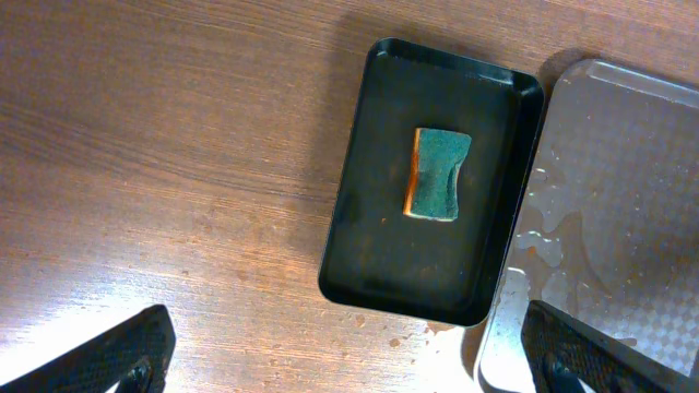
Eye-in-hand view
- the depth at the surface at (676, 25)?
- 16.2 in
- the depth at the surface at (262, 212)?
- 15.3 in
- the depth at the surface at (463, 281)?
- 16.2 in
